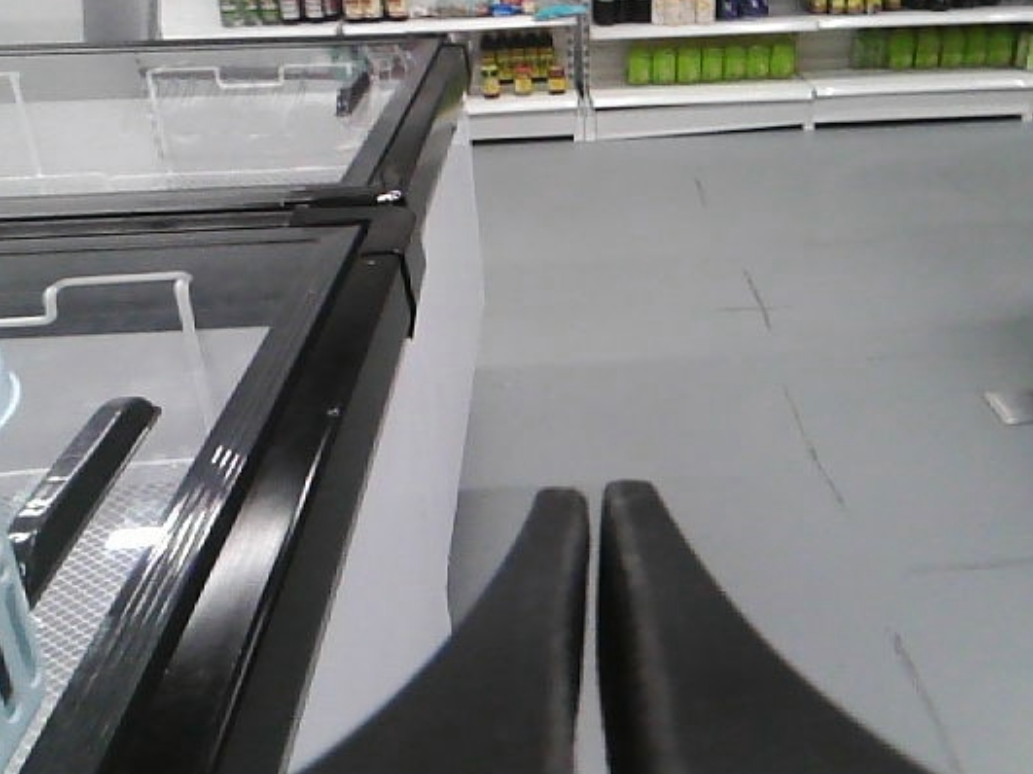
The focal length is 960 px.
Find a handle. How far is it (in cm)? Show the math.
Position in the image: (47, 526)
Opposite edges: (44, 474), (95, 507)
Apparent span = √((95 − 44)² + (507 − 474)²) = 61 px
Actual span ≈ 3.0 cm
Distance from the camera = focal length × actual span / apparent span = 960 × 3.0 / 61 = 47.2 cm
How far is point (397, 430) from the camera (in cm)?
82.1
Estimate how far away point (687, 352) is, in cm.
232.9
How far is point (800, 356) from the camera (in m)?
2.301
